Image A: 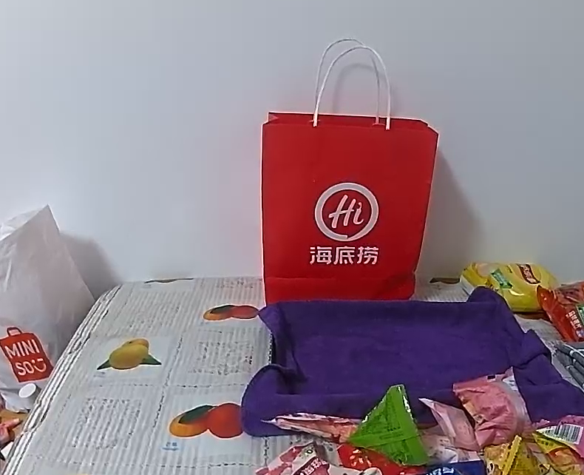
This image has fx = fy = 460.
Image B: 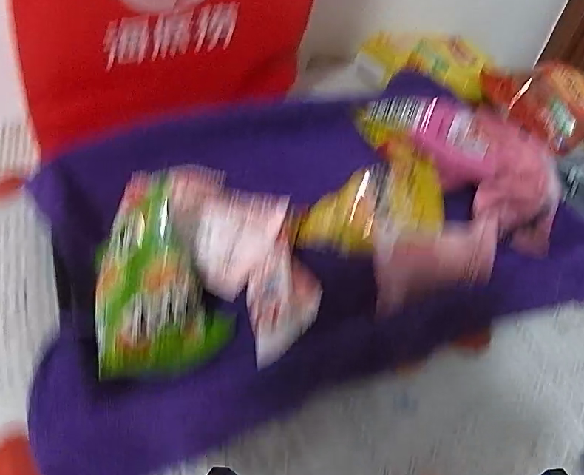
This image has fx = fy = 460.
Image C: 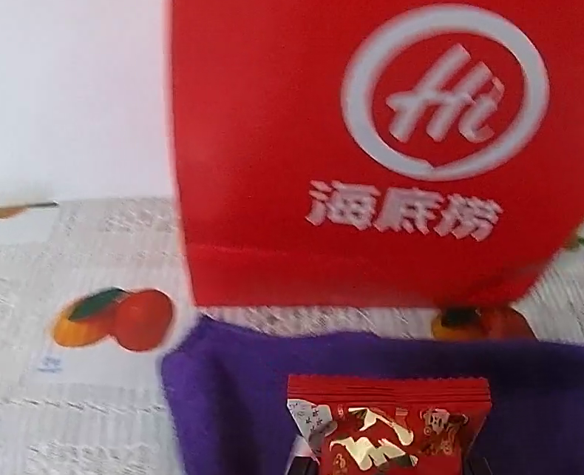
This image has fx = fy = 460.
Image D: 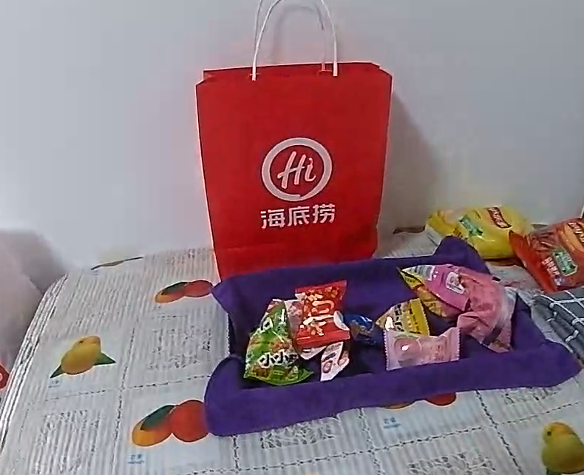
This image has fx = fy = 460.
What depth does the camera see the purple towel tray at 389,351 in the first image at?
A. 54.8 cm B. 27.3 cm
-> A
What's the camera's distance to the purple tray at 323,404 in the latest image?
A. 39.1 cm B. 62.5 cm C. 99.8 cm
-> A
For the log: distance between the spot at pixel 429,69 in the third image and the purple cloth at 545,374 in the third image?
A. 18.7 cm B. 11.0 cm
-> A
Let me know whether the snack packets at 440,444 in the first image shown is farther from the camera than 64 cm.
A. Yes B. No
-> B
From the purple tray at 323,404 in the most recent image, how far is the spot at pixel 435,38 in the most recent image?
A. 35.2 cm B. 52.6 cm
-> B
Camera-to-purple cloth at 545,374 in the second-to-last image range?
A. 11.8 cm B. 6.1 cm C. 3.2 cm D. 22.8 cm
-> D
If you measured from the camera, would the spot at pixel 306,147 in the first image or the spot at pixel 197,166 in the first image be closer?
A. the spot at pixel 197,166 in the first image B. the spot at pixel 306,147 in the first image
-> B
